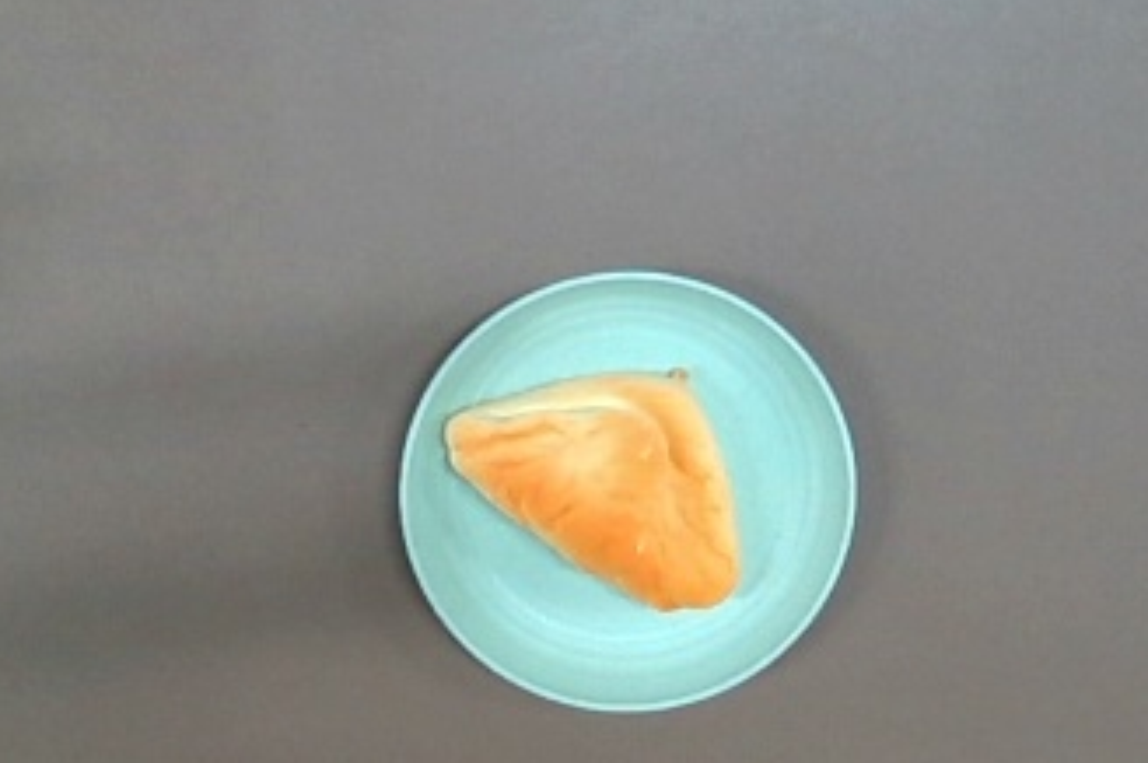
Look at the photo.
Question: Please work out how wide the green plate is.
a: 20.0 cm
b: 9.7 cm
Answer: a

